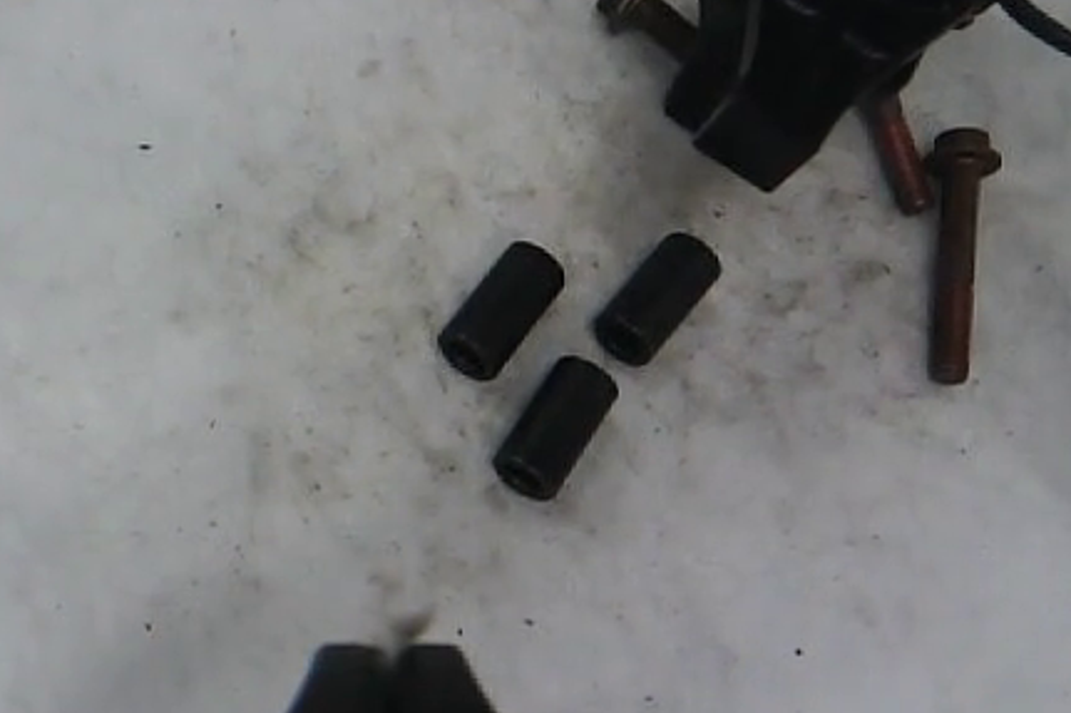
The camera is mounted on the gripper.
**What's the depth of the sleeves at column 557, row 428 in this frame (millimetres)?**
297 millimetres

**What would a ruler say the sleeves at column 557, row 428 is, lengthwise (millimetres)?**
37 millimetres

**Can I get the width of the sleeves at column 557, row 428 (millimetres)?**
17 millimetres

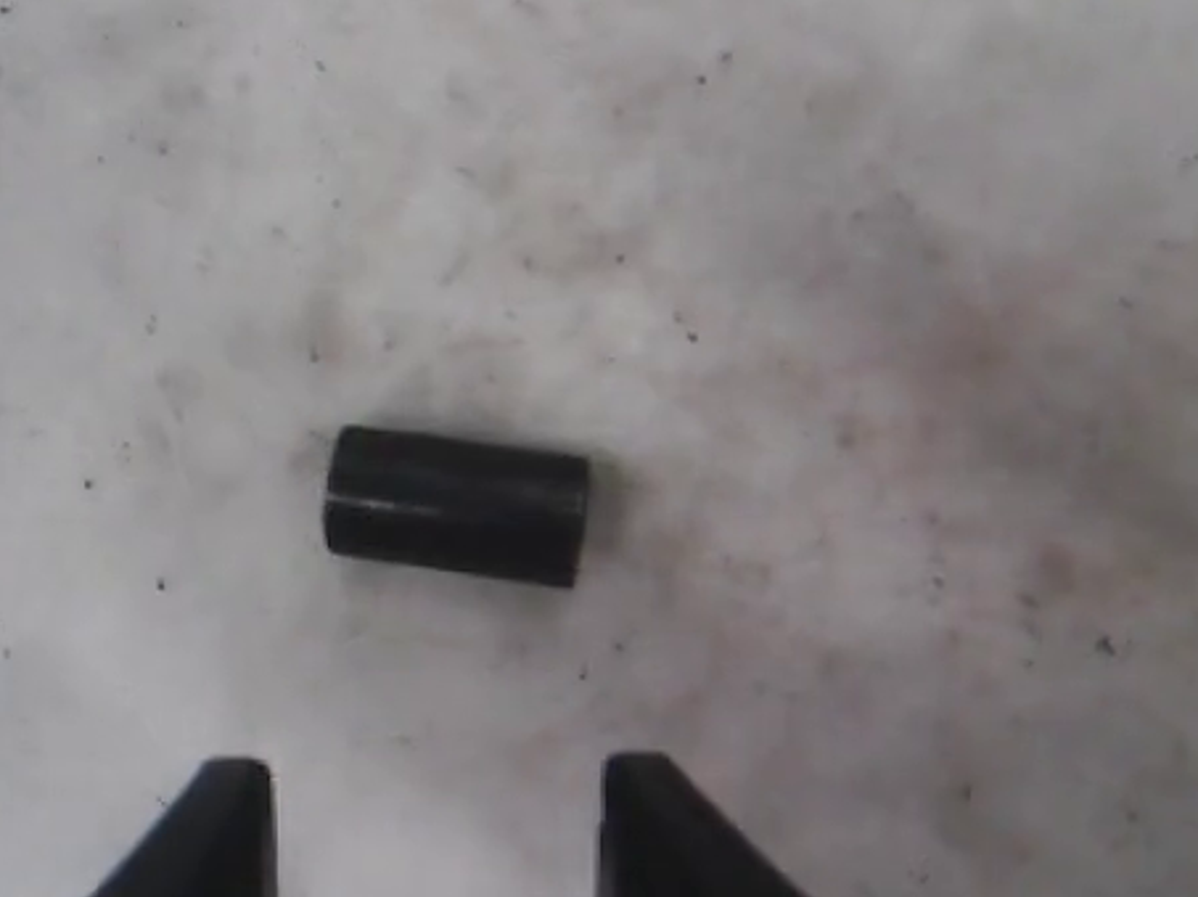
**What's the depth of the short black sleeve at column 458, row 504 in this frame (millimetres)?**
164 millimetres

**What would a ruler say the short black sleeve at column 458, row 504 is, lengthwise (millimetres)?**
33 millimetres

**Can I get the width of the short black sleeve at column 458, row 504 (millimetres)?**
17 millimetres

